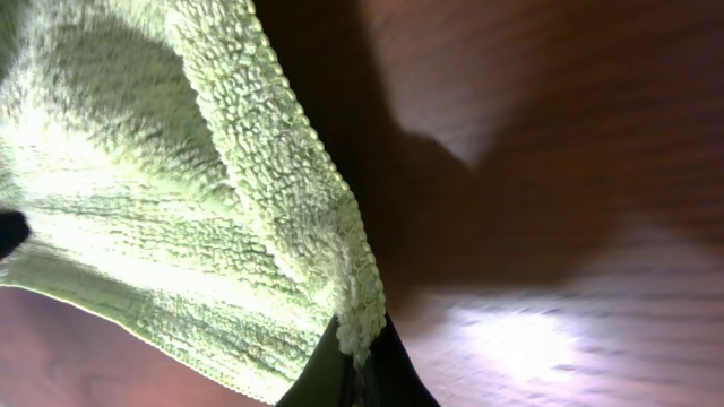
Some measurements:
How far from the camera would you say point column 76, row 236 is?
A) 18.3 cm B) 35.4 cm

A) 18.3 cm

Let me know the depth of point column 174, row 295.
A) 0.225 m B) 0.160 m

B) 0.160 m

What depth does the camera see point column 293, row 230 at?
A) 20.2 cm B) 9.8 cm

B) 9.8 cm

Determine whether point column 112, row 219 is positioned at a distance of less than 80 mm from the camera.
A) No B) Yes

A) No

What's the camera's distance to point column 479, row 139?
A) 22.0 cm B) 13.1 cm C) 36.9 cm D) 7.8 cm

D) 7.8 cm

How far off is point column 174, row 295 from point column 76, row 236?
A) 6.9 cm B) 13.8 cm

A) 6.9 cm

